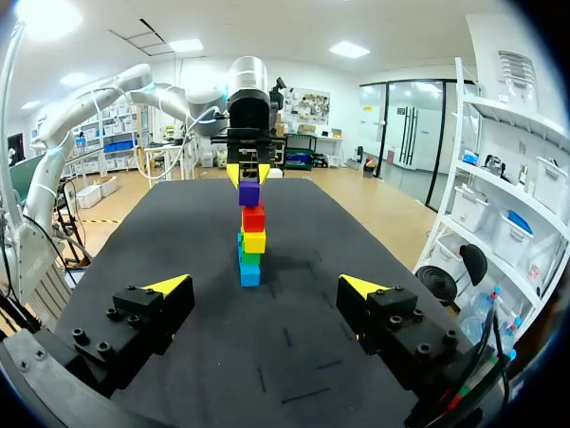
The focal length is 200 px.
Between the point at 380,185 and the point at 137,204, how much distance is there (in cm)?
406.3

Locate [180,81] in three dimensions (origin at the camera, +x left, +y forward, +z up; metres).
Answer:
(2.293, 3.307, 2.981)

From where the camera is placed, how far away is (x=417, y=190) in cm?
321.6

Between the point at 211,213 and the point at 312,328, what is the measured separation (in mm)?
409

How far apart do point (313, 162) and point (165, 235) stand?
435.0 cm

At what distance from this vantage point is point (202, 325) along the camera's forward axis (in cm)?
23.2

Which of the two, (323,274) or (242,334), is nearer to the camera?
(242,334)

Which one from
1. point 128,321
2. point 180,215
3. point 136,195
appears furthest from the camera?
point 136,195

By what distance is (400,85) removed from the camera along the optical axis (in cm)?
308.8

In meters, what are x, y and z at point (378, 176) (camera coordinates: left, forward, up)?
(-2.206, 4.271, 0.866)

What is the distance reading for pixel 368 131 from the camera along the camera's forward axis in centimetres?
443.9

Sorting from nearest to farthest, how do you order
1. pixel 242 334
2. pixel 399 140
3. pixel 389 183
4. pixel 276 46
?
pixel 242 334 < pixel 276 46 < pixel 399 140 < pixel 389 183

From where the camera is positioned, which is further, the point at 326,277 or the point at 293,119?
the point at 293,119

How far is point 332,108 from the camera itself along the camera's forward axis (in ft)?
14.44

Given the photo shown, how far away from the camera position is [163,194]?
62.4 cm

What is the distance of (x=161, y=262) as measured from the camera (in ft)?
1.08

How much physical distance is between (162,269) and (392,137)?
4.64m

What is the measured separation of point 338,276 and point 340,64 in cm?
499.3

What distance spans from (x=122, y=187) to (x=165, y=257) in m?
3.42

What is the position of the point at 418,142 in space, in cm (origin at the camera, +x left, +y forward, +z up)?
(-259.7, 304.9, 132.7)

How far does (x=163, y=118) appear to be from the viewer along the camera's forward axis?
3.34 meters

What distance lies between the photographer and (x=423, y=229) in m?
2.21

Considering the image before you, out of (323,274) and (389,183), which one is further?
(389,183)
